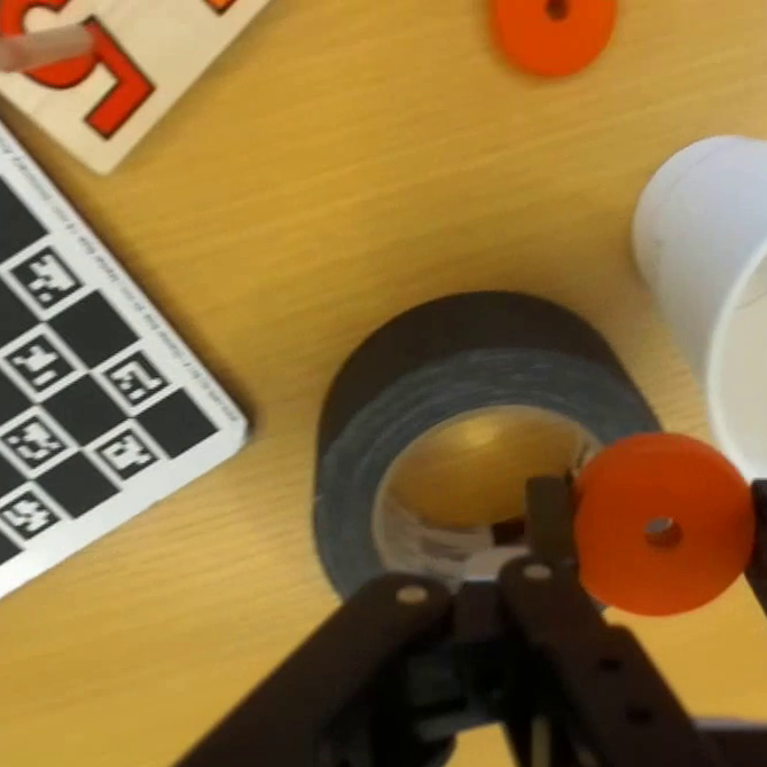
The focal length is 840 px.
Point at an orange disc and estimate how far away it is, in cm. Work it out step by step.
Location: (664, 574)
Endpoints: (664, 432), (664, 616)
Apparent span = 616 - 432 = 184 px
True span ≈ 3.6 cm
Distance = focal length * true span / apparent span = 840 * 3.6 / 184 = 16.4 cm
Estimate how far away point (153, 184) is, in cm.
25.5
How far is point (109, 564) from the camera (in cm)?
31.6
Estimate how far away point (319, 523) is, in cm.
26.5
